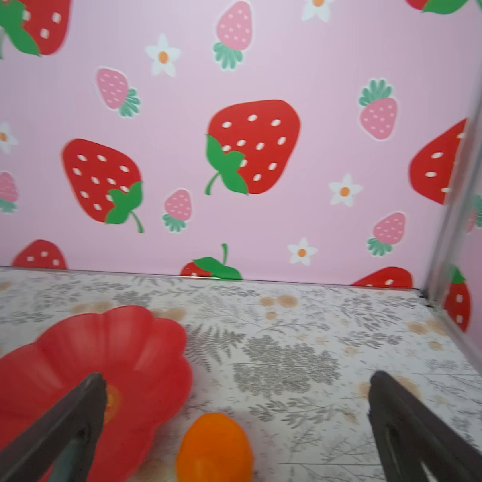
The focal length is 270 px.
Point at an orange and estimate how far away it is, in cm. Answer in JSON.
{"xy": [217, 454], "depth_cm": 23.7}
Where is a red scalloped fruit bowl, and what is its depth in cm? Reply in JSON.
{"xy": [120, 344], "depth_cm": 41.4}
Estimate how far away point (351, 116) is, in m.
0.484
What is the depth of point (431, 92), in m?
0.458
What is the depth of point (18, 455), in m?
0.061
